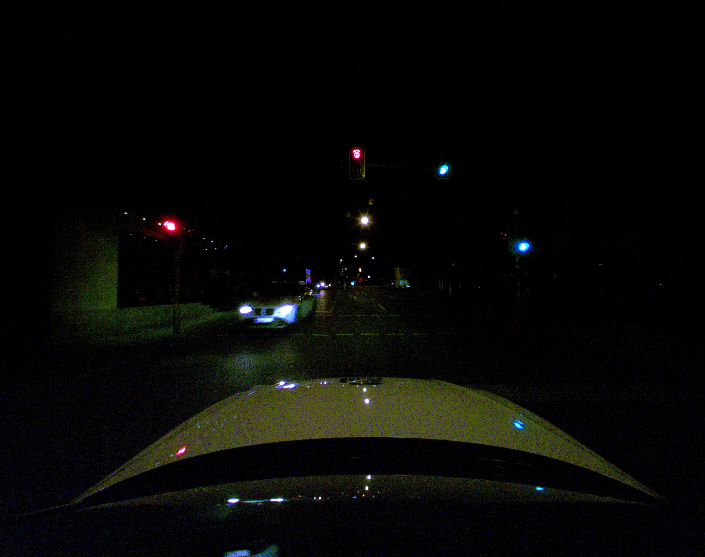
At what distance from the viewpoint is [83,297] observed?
6.44 m

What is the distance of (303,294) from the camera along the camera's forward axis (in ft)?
31.3

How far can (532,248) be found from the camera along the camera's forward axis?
29.2m

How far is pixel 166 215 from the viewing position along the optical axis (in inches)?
364

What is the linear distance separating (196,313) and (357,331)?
727 centimetres

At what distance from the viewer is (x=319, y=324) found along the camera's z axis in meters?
9.09

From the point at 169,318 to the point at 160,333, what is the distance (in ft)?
7.35

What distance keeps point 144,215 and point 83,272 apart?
192cm

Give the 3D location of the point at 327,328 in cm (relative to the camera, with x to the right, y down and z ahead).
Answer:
(-95, 160, 829)

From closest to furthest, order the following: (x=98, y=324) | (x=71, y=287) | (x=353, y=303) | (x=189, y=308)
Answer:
(x=71, y=287), (x=98, y=324), (x=189, y=308), (x=353, y=303)

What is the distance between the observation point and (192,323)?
9086mm

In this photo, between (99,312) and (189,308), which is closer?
(99,312)

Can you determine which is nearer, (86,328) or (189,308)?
(86,328)

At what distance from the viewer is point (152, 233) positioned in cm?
861

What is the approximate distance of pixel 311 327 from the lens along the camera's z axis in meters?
8.31

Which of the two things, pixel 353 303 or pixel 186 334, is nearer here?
pixel 186 334

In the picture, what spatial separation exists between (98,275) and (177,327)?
2.25 metres

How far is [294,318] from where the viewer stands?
8.33 m

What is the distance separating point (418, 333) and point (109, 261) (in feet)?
28.4

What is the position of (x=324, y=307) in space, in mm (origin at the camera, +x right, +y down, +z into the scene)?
(-1850, 1689, 14948)

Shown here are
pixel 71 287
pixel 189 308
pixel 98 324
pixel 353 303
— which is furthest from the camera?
pixel 353 303

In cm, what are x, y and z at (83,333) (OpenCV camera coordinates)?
(-667, 136, 641)

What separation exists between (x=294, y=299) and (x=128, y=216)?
4.92m
